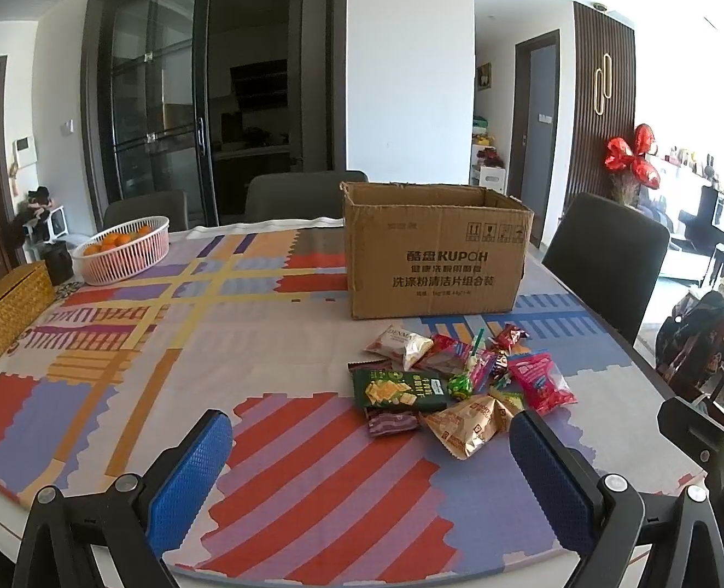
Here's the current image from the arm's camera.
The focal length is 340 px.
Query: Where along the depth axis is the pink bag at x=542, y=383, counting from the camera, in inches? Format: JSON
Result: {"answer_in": 11.3}
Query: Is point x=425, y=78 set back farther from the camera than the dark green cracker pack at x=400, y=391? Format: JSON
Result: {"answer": true}
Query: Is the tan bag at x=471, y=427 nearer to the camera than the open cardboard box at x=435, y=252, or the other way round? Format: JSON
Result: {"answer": "tan bag"}
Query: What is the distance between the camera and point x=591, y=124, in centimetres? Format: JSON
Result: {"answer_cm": 196.1}
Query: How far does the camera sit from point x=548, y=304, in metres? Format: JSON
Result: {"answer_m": 0.475}
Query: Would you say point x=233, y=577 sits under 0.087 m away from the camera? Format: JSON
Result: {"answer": false}
